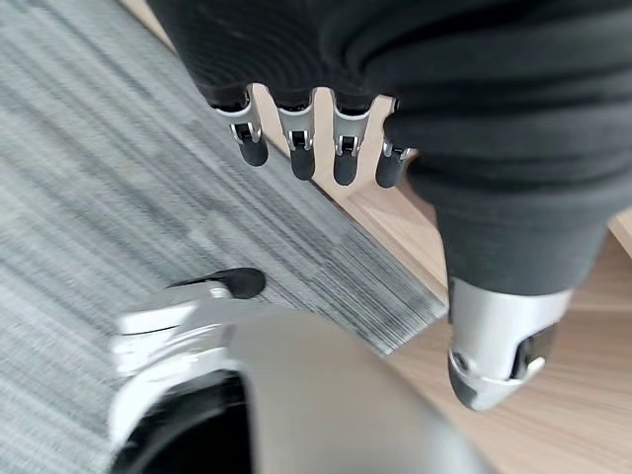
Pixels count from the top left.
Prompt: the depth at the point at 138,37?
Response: Around 58.4cm

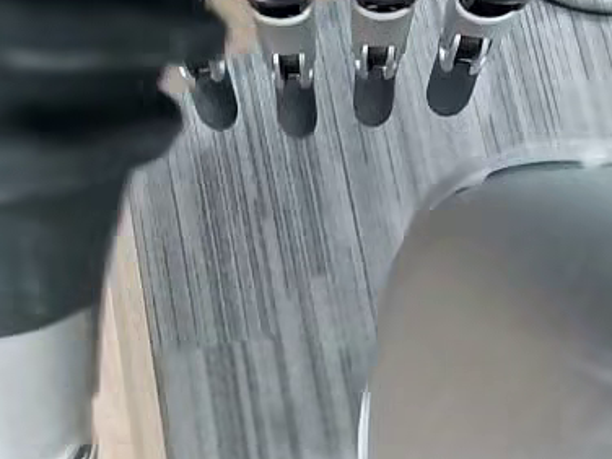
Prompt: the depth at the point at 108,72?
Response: Around 5.2cm

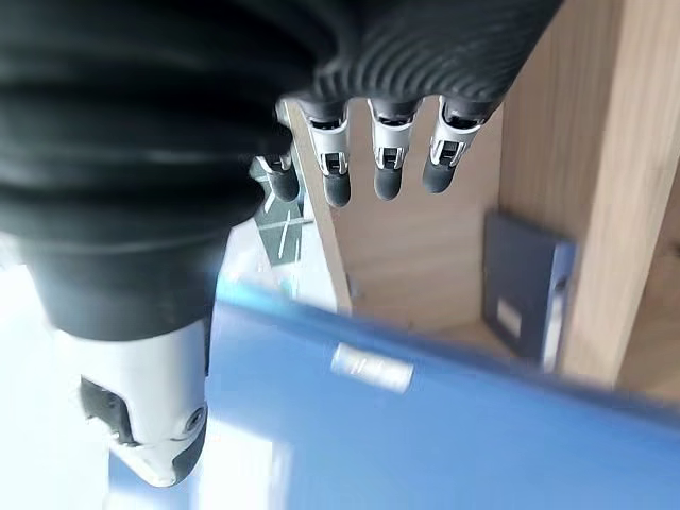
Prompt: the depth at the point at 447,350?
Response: Around 17.2cm

